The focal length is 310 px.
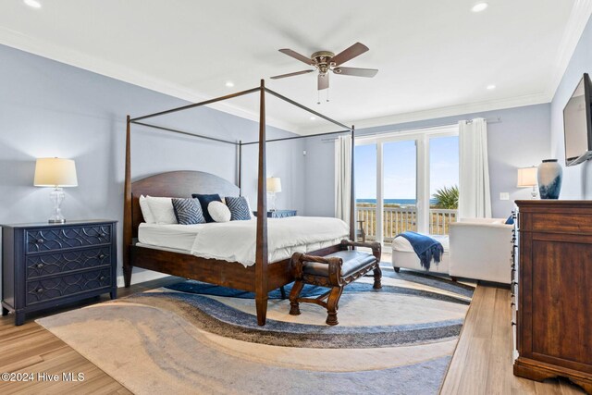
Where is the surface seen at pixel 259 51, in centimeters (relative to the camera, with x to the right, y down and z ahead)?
(-40, -161, 339)

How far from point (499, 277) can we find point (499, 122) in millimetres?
2796

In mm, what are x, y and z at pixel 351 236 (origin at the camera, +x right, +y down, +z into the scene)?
(785, 545, 4312)

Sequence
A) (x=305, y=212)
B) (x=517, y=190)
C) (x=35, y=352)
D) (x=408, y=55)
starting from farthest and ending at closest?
1. (x=305, y=212)
2. (x=517, y=190)
3. (x=408, y=55)
4. (x=35, y=352)

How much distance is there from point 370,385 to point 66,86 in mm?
4133

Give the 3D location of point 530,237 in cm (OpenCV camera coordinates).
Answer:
(144, 24, 188)

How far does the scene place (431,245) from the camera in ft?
14.0

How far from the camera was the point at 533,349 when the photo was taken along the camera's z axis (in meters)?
1.87

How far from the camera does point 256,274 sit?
262cm

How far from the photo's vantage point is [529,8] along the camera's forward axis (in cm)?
264

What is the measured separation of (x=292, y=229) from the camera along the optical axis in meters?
3.10

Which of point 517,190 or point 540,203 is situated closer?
point 540,203

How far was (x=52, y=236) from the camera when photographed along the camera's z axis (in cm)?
289

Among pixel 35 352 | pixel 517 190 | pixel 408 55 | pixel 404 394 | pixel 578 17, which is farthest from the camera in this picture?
pixel 517 190

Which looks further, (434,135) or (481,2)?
(434,135)

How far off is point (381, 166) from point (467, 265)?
2893 mm

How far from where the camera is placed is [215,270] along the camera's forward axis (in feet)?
9.69

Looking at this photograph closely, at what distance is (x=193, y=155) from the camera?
482 centimetres

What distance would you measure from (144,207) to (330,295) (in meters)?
2.63

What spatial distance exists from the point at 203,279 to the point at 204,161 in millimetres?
2459

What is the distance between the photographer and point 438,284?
3.90 m

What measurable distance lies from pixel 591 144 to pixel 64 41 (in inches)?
189
